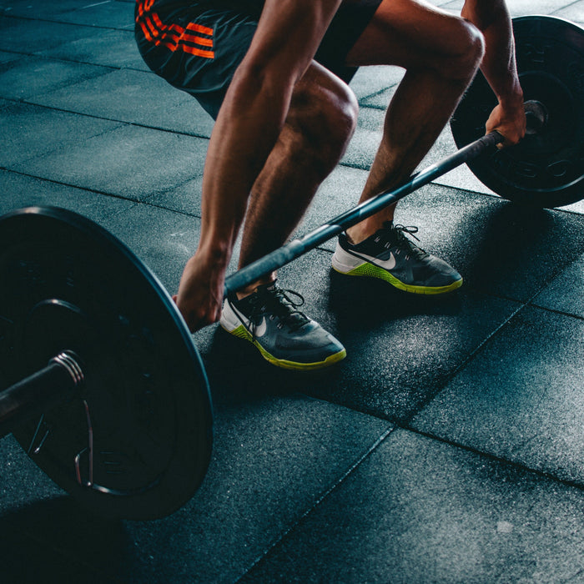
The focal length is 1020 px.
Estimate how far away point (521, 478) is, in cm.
166.9
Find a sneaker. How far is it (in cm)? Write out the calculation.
Position in the image: (396, 262)
Opposite edges: (336, 247), (461, 279)
Apparent span = √((461 - 336)² + (279 - 247)²) = 129 px
Actual span ≈ 27.5 cm
Distance from the camera = focal length × actual span / apparent span = 1020 × 27.5 / 129 = 217.4 cm
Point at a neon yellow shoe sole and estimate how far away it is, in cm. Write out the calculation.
Position in the image: (284, 361)
Opposite edges: (224, 328), (344, 358)
Apparent span = √((344 - 224)² + (358 - 328)²) = 124 px
Actual span ≈ 23.6 cm
Distance from the camera = focal length × actual span / apparent span = 1020 × 23.6 / 124 = 194.1 cm
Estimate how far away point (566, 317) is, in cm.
204.4
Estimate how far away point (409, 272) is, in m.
2.140
